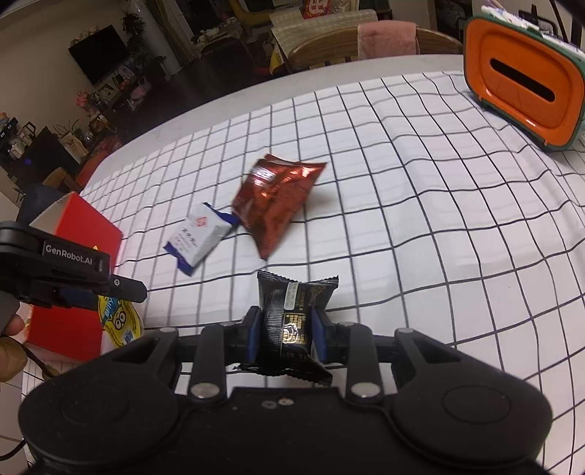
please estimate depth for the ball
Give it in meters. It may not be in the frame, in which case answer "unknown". unknown
Estimate the distance from the camera to the spot at column 154, row 182. Give it in meters. 0.407 m
Locate a black snack packet and estimate the distance from the camera (meters). It may not be in the frame, in which case answer "unknown". column 292, row 314, 0.138 m
